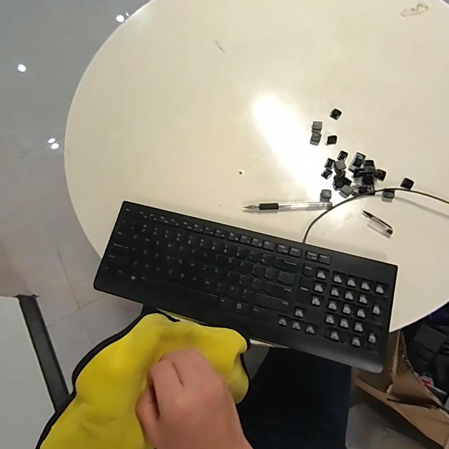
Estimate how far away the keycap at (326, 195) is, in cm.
48.2
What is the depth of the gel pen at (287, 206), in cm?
48.4
